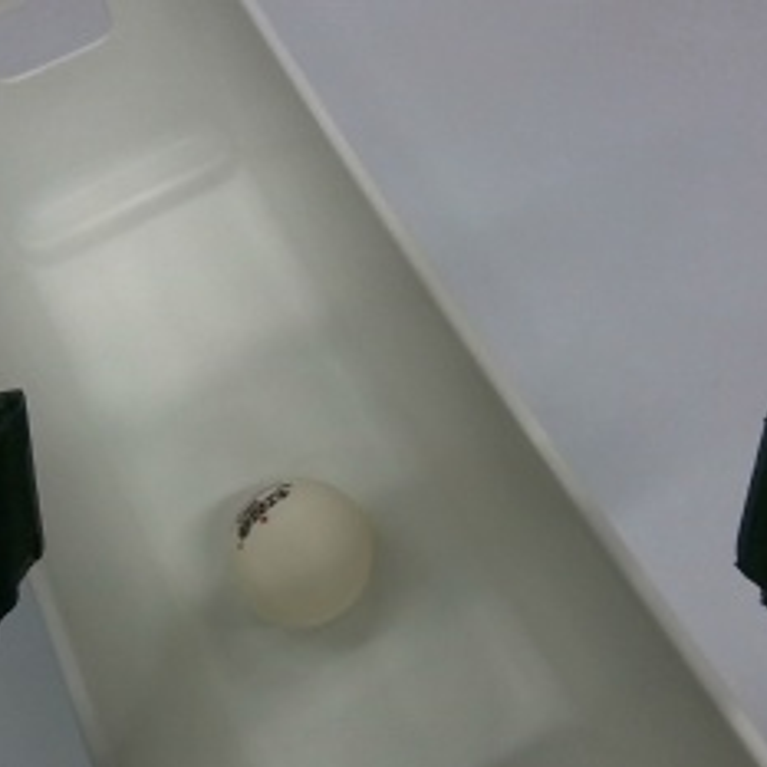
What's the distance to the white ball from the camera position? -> By my estimate, the white ball is 0.184 metres from the camera.
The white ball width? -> From the image, the width of the white ball is estimated at 0.038 metres.
